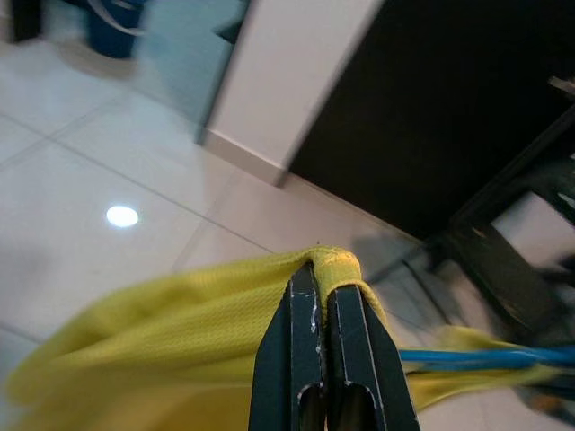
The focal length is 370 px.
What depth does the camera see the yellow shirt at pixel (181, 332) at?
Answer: 0.125m
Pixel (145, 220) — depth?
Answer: 0.991m
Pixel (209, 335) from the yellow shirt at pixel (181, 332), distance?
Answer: 0.014m
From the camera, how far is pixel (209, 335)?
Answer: 0.118m
